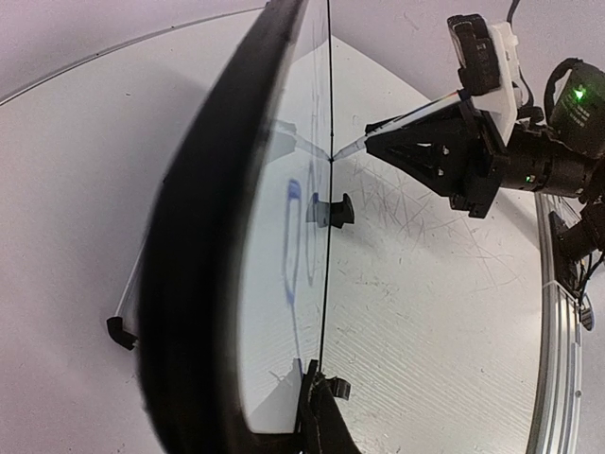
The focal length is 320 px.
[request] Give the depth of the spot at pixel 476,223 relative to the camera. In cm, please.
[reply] 40.3 cm.
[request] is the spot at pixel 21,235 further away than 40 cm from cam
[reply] No.
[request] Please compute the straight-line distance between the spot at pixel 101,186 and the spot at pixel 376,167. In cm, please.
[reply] 30.3 cm.
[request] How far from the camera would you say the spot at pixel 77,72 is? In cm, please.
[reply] 30.3 cm.
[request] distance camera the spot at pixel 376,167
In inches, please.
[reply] 15.1 in.
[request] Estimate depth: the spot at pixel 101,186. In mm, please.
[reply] 241 mm.
